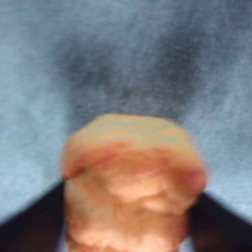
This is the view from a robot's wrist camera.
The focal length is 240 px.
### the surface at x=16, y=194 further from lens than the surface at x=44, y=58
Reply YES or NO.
YES

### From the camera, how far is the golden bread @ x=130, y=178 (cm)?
9

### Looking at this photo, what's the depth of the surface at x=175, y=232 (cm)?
9

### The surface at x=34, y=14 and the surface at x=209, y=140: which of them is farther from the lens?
surface at x=209, y=140

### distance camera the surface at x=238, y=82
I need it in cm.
10

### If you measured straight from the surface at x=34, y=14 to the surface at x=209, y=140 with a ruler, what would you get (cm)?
10

